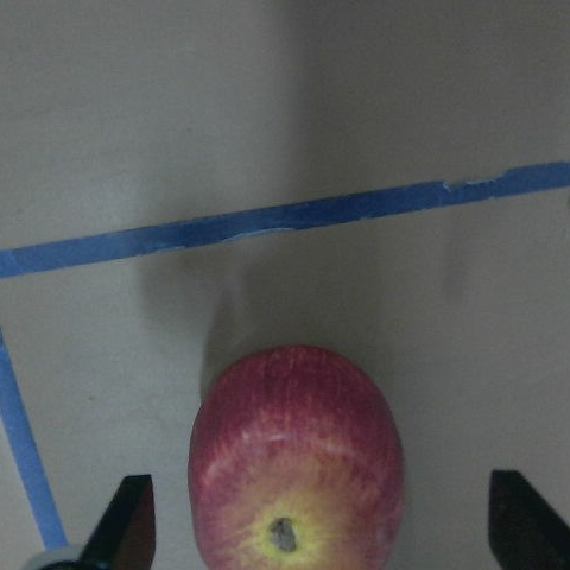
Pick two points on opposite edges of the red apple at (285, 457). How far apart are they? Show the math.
True size ≈ 6.7 cm
Endpoints: (189, 457), (401, 457)
Apparent size = 401 − 189 = 212 px
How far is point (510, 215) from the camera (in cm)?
20.5
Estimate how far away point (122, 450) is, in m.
0.223
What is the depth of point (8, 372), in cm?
21.0
